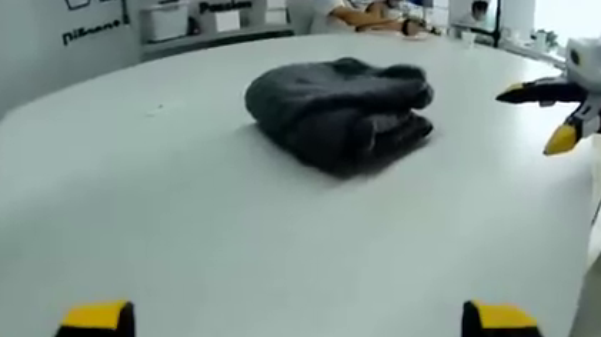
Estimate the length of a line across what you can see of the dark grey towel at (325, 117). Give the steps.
Real span: about 20.0 cm
Endpoints: (260, 125), (424, 106)
Span in pixels = sqrt((424 - 260)^2 + (125 - 106)^2) = 165 px
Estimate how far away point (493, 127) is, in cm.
42.0
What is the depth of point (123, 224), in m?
0.228
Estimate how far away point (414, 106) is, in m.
0.336
